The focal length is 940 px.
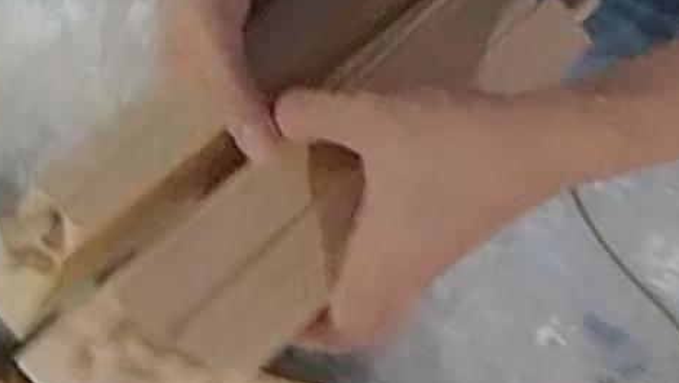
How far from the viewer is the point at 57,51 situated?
139.9 centimetres

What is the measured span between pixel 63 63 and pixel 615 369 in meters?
0.92

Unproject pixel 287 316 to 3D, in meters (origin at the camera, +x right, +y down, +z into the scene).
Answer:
(-0.021, 0.050, 0.375)

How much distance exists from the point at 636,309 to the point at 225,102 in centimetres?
110.3

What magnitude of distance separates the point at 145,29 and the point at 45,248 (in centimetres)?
108.0

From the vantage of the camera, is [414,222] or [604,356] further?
[604,356]

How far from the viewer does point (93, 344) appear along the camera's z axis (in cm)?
35.1

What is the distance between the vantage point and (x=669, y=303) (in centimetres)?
136.2

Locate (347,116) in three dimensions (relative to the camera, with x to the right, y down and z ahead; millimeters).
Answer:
(3, -29, 366)

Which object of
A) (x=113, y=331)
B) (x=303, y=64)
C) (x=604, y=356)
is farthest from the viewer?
(x=604, y=356)

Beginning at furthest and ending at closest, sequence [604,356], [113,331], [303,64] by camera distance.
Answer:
[604,356] → [303,64] → [113,331]

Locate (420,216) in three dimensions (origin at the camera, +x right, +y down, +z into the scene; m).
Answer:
(0.031, 0.010, 0.364)

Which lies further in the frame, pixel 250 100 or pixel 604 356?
pixel 604 356

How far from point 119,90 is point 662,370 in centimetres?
87.7

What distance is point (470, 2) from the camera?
0.44m

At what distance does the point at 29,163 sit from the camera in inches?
53.69

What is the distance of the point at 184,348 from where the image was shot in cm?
36.0

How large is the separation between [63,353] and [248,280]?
0.254 ft

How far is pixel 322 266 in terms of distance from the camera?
15.05 inches

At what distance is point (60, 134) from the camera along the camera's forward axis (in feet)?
4.53

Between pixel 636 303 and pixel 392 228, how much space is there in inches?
42.50

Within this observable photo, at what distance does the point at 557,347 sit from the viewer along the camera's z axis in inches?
53.40
